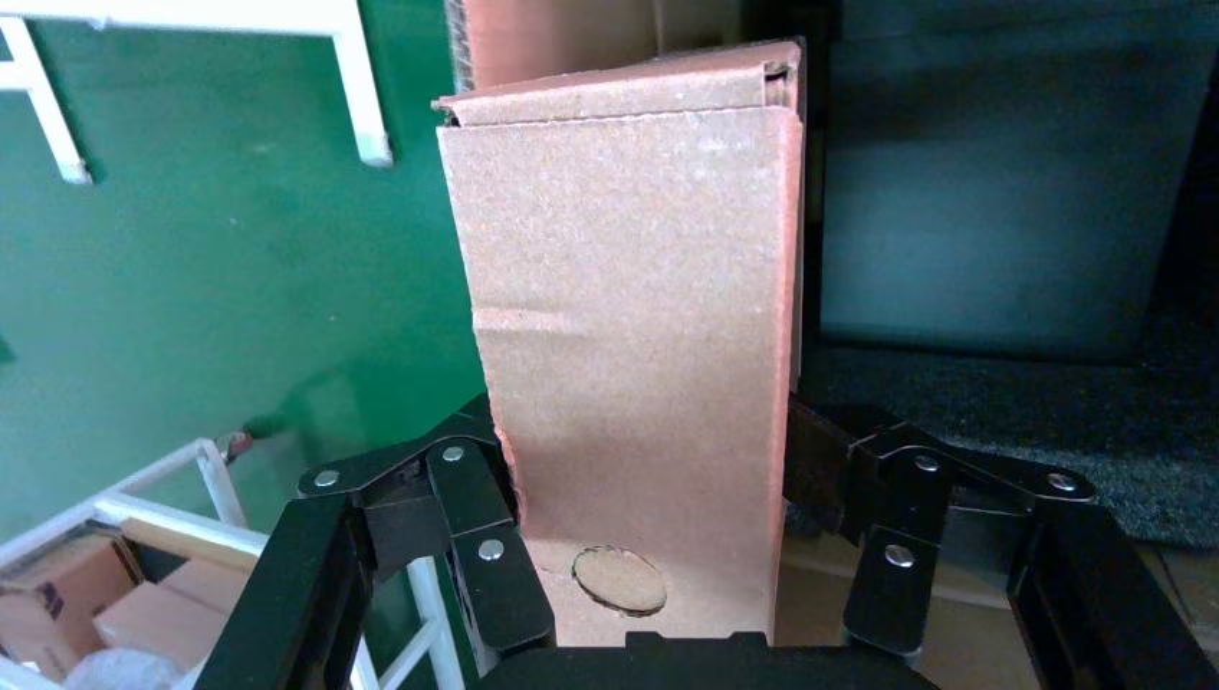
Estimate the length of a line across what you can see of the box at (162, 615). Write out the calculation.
Actual size ~ 10.2 cm
Opposite edges: (147, 650), (173, 593)
Size in the image = sqrt((173 - 147)**2 + (650 - 593)**2) = 63 px
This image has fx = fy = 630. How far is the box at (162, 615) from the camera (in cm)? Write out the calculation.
Depth = focal length * actual size / size in the image = 630 * 10.2 / 63 = 102.0 cm
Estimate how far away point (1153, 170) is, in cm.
31.4
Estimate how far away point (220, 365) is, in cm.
151.1
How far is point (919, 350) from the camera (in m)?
0.394
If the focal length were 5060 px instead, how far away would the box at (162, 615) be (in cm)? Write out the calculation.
Depth = focal length * actual size / size in the image = 5060 * 10.2 / 63 = 819.2 cm
